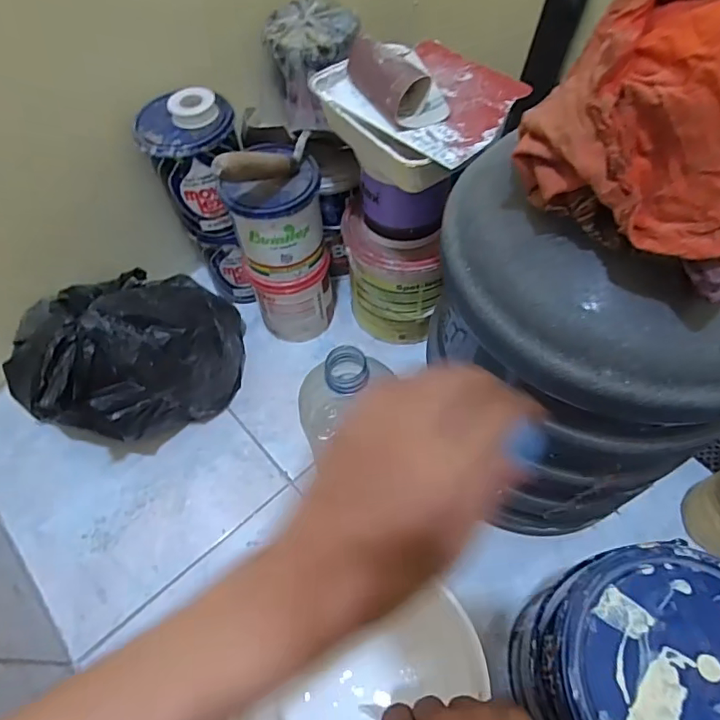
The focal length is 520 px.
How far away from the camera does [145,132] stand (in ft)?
1.857

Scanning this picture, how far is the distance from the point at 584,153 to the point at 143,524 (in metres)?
0.593

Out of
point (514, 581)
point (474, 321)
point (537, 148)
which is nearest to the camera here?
point (537, 148)

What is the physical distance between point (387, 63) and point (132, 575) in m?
0.597

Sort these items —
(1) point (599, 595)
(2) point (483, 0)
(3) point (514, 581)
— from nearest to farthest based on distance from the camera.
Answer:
(1) point (599, 595) < (3) point (514, 581) < (2) point (483, 0)

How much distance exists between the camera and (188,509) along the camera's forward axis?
2.047ft

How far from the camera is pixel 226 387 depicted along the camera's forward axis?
662 millimetres

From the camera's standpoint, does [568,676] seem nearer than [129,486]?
Yes

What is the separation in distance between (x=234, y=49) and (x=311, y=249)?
1.155 feet

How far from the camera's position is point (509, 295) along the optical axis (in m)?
0.317

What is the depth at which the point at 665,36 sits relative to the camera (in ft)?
0.765

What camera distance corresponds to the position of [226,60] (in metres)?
0.735

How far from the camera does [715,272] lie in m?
0.254

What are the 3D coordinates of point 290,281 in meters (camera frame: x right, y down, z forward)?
(-0.085, -0.095, 0.631)

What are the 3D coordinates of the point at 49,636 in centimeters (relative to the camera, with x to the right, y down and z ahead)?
(-32.5, 29.0, 54.3)

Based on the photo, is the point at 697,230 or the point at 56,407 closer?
the point at 697,230

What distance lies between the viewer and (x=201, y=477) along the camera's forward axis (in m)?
0.642

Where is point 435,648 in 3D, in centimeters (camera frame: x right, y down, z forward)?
(7.5, 28.6, 51.3)

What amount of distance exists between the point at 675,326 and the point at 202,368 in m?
0.483

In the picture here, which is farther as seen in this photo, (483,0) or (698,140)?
(483,0)

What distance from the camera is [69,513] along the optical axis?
627 millimetres

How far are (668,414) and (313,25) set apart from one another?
1.733 ft

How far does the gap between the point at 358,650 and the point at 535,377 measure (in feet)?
1.194
